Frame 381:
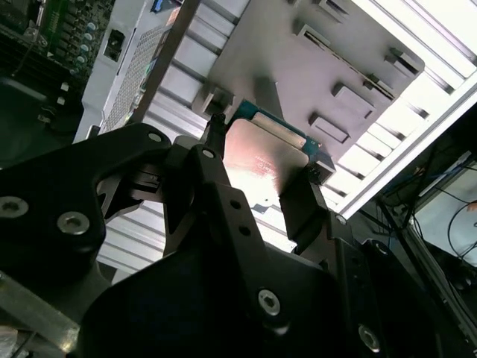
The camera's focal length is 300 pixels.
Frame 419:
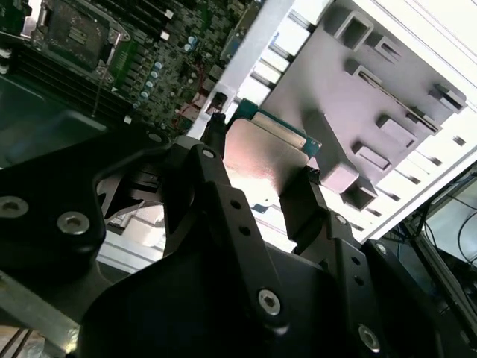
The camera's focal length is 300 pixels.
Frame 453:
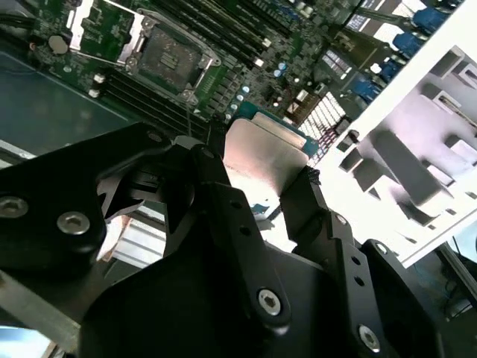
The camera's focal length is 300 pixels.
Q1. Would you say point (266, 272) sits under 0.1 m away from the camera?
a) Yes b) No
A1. a

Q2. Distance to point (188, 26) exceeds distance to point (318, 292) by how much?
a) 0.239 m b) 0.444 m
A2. a

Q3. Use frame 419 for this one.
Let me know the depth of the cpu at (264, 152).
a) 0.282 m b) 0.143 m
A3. b

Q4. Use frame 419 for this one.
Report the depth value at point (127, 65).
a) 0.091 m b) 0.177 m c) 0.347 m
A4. c

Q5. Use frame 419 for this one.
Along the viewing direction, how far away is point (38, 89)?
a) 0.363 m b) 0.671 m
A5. a

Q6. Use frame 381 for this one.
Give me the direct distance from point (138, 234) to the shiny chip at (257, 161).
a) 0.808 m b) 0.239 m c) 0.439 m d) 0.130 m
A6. c

